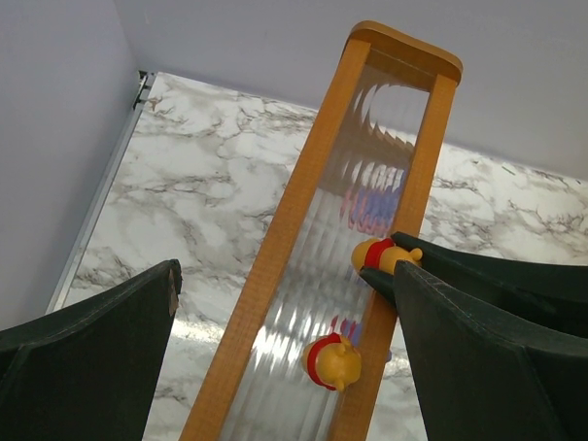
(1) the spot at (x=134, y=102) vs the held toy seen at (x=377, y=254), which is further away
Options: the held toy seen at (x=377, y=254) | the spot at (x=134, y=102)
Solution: the spot at (x=134, y=102)
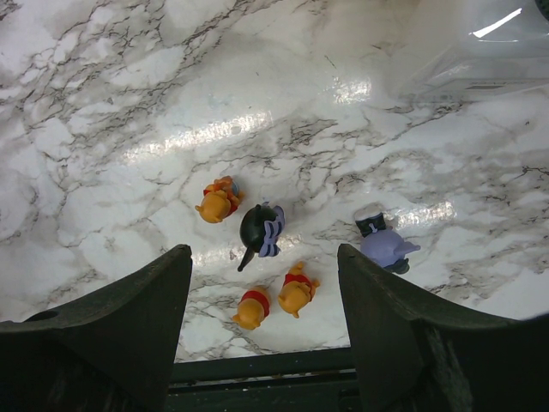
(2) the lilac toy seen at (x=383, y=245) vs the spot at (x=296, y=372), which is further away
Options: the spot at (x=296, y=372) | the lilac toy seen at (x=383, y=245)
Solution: the spot at (x=296, y=372)
